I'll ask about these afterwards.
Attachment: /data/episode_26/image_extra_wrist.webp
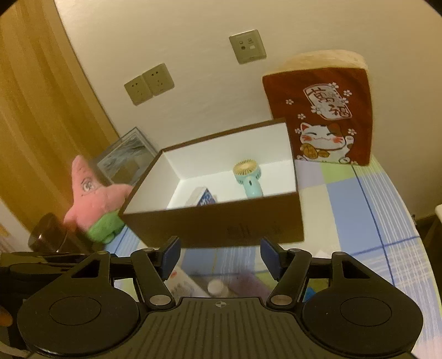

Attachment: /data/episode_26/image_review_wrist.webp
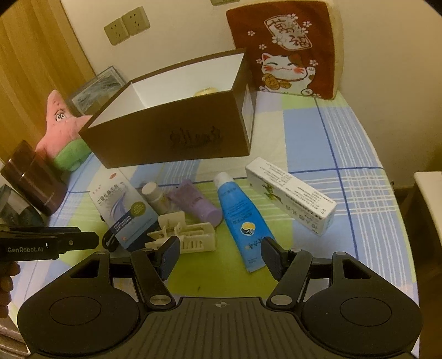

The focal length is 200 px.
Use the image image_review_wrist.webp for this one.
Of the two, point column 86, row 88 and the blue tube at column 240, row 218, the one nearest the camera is the blue tube at column 240, row 218.
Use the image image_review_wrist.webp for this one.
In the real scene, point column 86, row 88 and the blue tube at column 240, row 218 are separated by 69 cm, point to point.
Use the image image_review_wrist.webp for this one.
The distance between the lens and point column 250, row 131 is 35 cm.
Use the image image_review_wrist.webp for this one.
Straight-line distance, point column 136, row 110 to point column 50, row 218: 39 cm.
